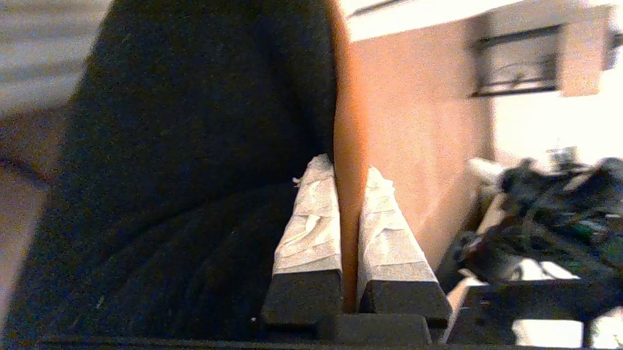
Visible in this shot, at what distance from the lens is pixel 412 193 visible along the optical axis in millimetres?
1398

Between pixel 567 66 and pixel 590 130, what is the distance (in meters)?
0.602

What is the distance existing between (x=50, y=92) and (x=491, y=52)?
228.4 cm

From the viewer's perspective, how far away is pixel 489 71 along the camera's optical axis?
2.043m

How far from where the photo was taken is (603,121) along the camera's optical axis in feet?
5.896

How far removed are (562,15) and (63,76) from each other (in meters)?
2.339

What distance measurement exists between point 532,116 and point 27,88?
2.421 meters

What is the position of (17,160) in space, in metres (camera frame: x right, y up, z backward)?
(-0.406, 0.022, -0.435)

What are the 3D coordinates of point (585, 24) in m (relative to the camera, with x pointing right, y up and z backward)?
(1.256, 0.693, -1.428)

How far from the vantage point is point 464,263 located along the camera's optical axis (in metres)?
0.602

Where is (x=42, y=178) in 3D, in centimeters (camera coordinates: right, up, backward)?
(-39.0, -0.3, -45.7)

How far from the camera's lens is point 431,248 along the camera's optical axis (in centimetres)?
153.2

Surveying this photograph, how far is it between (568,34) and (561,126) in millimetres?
681

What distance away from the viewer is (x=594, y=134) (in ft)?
6.046

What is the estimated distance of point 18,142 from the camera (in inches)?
17.20

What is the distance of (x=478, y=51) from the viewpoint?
6.465 ft

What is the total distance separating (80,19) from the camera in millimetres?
436
